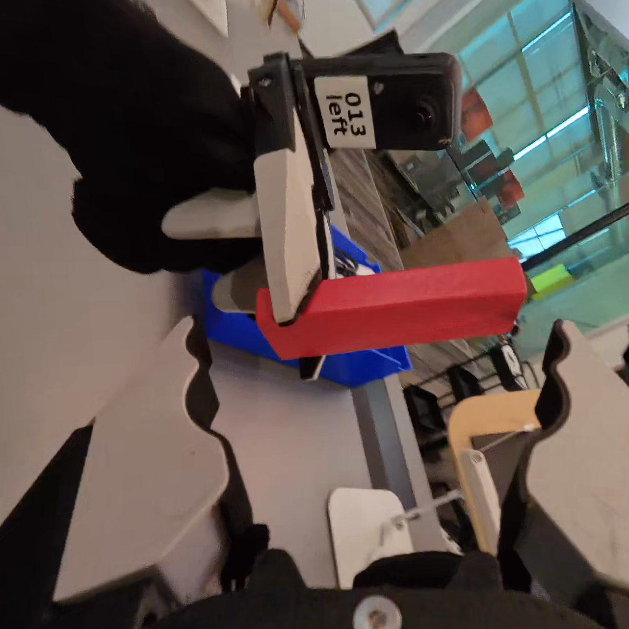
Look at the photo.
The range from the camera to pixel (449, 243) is 3.55 meters.
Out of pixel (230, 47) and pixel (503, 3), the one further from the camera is pixel (503, 3).
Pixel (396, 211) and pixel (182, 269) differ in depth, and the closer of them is pixel (182, 269).
